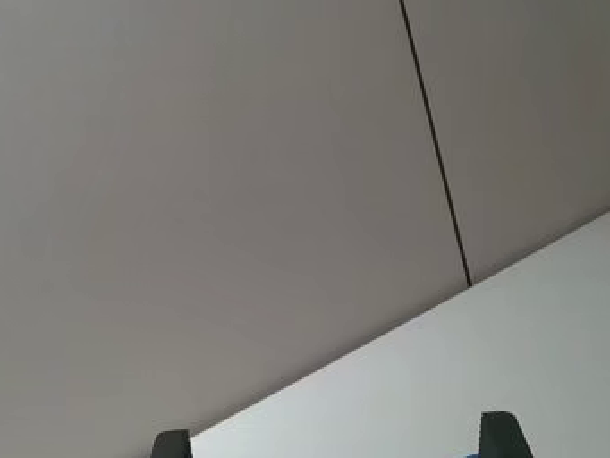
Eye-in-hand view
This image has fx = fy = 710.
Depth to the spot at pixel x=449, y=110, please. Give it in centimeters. Close to 62.3 centimeters.
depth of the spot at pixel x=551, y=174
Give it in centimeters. It's about 68.9 centimeters away.
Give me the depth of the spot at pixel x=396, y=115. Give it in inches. Close to 23.6 inches.
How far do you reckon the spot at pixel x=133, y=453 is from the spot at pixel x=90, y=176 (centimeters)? They're about 21.9 centimeters apart.
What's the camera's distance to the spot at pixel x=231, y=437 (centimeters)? Approximately 54.4 centimeters.
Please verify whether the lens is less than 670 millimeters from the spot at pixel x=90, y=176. yes
